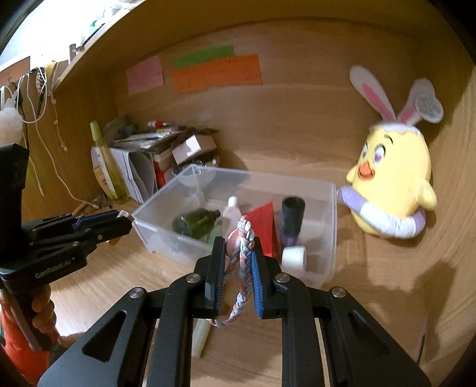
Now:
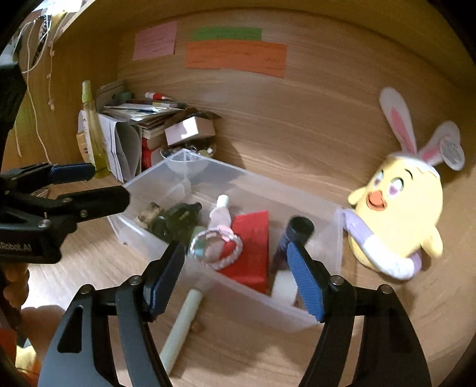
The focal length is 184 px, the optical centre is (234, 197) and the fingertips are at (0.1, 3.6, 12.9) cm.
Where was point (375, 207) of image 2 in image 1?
[365, 177]
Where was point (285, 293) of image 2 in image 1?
[295, 265]
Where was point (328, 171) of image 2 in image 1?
[322, 157]
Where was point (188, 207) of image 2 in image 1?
[206, 213]
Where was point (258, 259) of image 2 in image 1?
[267, 241]
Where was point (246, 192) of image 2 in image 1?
[252, 190]
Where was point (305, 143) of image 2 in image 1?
[295, 136]
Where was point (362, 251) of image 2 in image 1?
[363, 220]
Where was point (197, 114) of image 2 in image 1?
[197, 132]
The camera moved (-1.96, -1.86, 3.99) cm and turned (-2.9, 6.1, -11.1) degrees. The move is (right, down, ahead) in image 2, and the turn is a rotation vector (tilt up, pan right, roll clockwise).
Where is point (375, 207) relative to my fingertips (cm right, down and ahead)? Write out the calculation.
Match in image 1: (365, 177)
Lens distortion: too large to triangulate
Estimated depth ≈ 19.2 cm
Right of the camera ≈ 18.7 cm
Down from the camera ≈ 1.3 cm
Offset = (right, down, depth) − fingertips = (18.7, 1.3, 19.2) − (0.1, 3.6, 12.9) = (18.6, -2.3, 6.3) cm
Between the fingers? no
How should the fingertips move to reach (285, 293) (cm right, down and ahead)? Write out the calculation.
Match in image 1: (295, 265)
Lens distortion: too large to triangulate
Estimated depth ≈ 15.8 cm
Right of the camera ≈ 4.9 cm
Down from the camera ≈ 9.4 cm
Offset = (right, down, depth) − fingertips = (4.9, 9.4, 15.8) − (0.1, 3.6, 12.9) = (4.8, 5.8, 2.9) cm
Between the fingers? no
